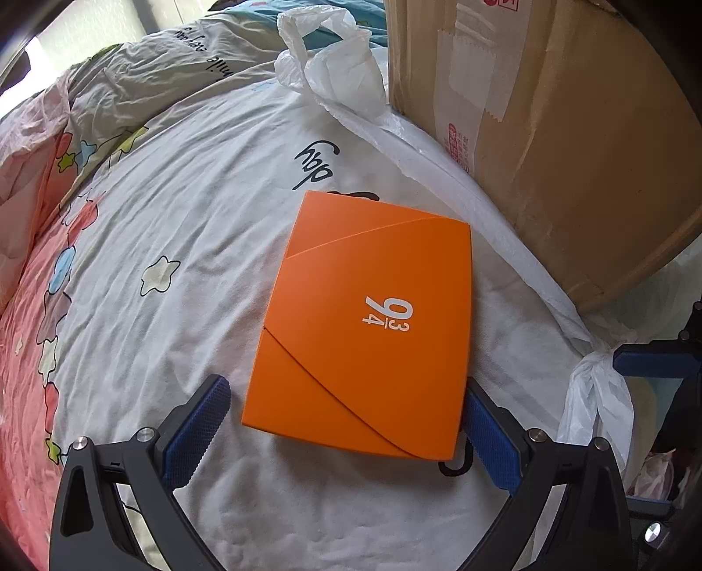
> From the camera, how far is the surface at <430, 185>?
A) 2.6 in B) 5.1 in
B)
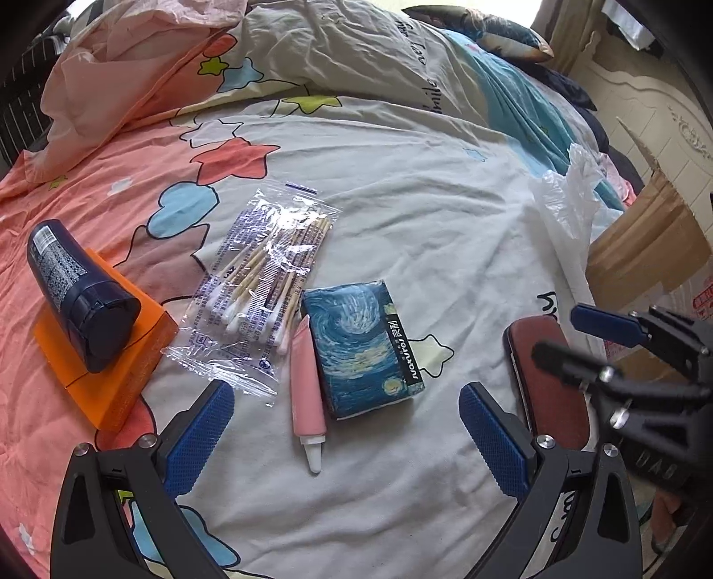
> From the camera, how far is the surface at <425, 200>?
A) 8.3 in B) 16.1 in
A)
